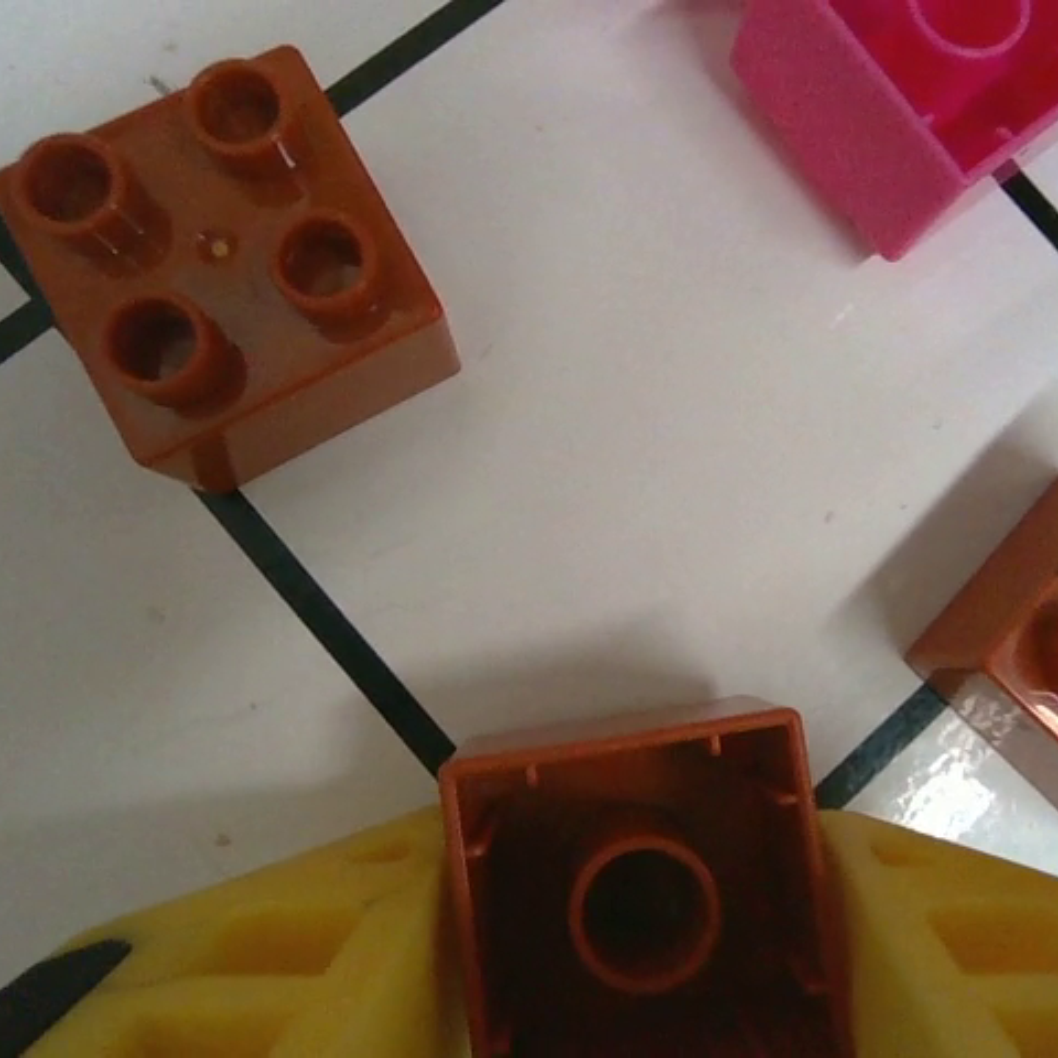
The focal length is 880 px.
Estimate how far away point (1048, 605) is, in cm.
8.5
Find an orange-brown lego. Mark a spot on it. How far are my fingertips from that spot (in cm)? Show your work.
Where the fingertips would meet: at (641, 851), depth: about 9.4 cm
Orange-brown lego: at (228, 274), depth: about 8.2 cm
Forward = object depth - fingertip depth = 8.2 - 9.4 = -1.2 cm
Right of the fingertips: about -4.0 cm
Down from the fingertips: about -5.9 cm
Straight-line distance = sqrt(forward^2 + right^2 + down^2) = sqrt((-1.2)^2 + (-4.0)^2 + (-5.9)^2) = 7.2 cm
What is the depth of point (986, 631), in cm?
8.9
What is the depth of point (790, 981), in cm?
8.7
